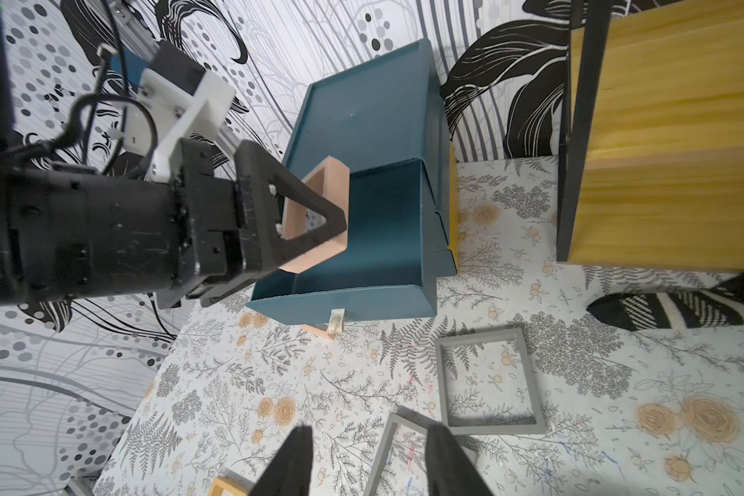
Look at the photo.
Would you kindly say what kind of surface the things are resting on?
A white cloth with a plant pattern
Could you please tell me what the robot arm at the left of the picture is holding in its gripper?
A pale orange square frame
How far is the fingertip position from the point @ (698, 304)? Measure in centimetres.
40.4 cm
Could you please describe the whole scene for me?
A black robot gripper reaches in from the left, holding a pale orange frame in front of a dark teal box-like container. Several grey frames lie on a plant-patterned covering, and something with yellow panels and a dark edge stands at the upper right. The backdrop has a bold black-and-white pattern, and two dark fingers of the camera's own gripper show at the bottom.
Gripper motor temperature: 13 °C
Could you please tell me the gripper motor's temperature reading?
The gripper motor temperature is 13 °C.
